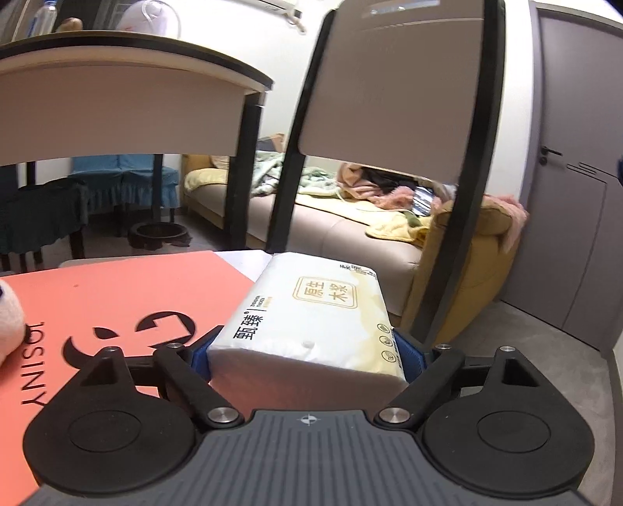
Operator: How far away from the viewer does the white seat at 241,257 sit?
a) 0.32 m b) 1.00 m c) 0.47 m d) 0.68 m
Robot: c) 0.47 m
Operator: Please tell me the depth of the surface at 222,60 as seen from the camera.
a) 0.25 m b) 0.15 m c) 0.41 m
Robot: c) 0.41 m
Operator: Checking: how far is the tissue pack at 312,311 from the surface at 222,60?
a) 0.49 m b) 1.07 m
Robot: a) 0.49 m
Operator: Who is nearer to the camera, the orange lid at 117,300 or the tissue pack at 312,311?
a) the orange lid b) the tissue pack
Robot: b) the tissue pack
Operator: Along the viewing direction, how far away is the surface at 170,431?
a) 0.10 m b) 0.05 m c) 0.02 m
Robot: b) 0.05 m
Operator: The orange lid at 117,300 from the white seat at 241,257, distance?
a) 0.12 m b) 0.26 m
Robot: b) 0.26 m
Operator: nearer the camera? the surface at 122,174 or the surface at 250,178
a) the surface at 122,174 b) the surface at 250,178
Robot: b) the surface at 250,178
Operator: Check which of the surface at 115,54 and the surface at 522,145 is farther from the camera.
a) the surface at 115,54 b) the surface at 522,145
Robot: b) the surface at 522,145
